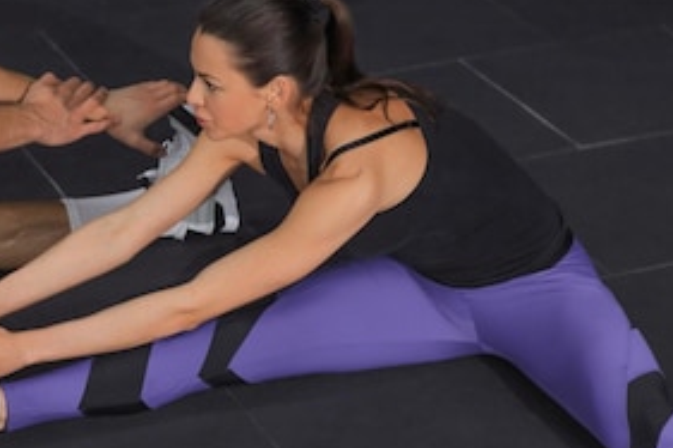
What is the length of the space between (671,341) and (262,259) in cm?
92

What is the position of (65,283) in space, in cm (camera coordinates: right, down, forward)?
(-44, 10, 321)

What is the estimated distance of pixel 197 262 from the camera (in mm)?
3713

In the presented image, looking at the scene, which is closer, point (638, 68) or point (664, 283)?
point (664, 283)

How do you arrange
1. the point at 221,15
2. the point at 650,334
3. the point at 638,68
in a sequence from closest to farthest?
the point at 221,15 < the point at 650,334 < the point at 638,68

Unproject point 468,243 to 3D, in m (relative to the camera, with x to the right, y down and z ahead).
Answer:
(0.21, 0.03, 3.16)

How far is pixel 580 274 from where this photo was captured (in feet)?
10.6

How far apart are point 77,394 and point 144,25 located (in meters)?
1.64

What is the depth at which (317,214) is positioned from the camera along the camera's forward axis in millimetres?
2987

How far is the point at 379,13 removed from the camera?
4.82m

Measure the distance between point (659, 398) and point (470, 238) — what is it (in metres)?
0.38

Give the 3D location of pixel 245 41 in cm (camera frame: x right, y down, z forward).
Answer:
(-13, -26, 289)

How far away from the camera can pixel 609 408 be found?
312cm

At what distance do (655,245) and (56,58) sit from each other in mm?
1433

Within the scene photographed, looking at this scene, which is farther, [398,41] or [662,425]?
[398,41]

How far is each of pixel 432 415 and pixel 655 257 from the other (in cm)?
72

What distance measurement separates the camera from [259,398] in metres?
3.34

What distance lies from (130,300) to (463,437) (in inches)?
23.1

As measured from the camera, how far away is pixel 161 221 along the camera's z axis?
3.24 m

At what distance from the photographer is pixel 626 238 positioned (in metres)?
3.91

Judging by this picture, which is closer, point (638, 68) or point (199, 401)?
point (199, 401)

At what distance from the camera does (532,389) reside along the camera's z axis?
134 inches

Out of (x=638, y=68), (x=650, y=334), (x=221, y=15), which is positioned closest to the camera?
(x=221, y=15)
